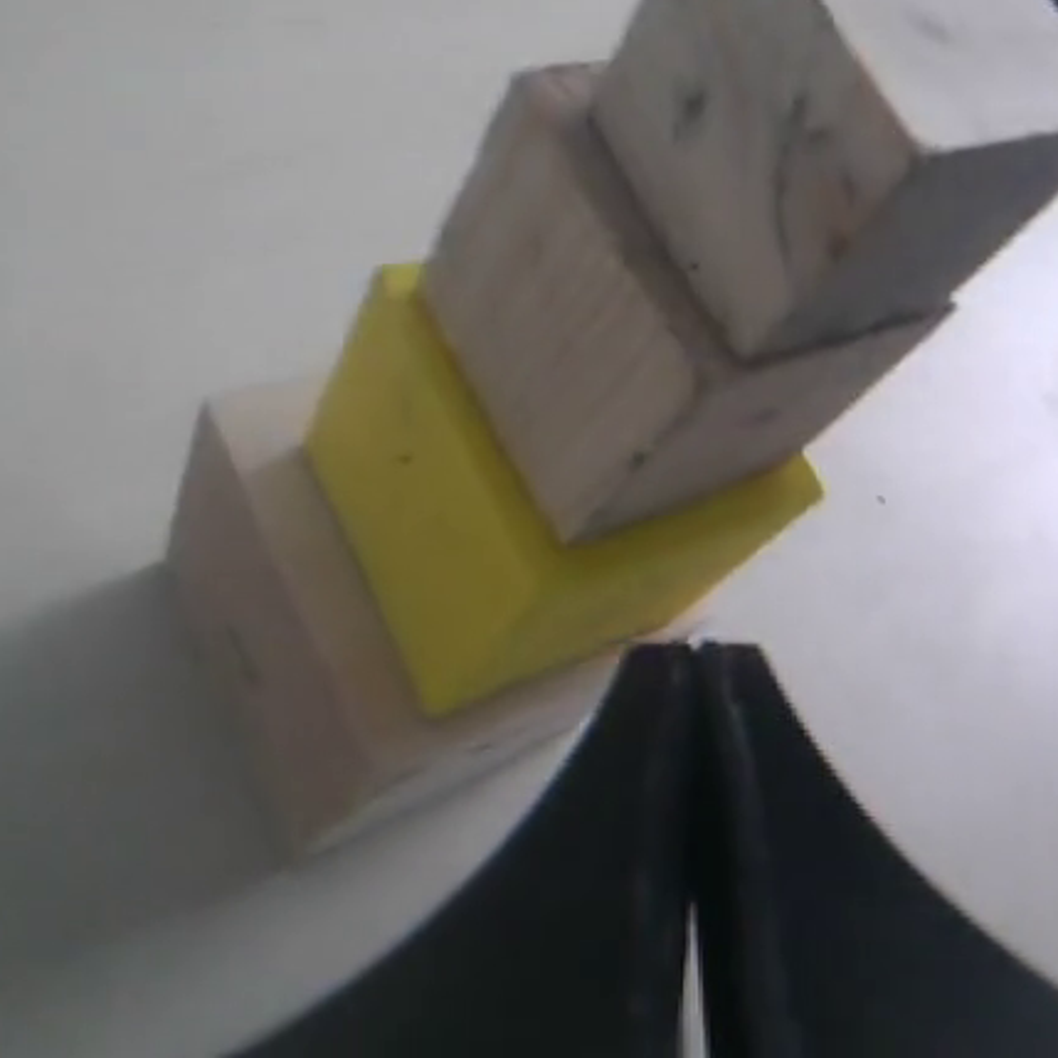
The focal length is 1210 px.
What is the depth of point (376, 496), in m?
0.210
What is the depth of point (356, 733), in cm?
21.2
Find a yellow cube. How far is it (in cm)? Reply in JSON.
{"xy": [492, 602], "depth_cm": 18.9}
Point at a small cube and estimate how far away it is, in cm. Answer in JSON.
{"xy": [849, 94], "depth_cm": 12.0}
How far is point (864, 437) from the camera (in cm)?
41.7
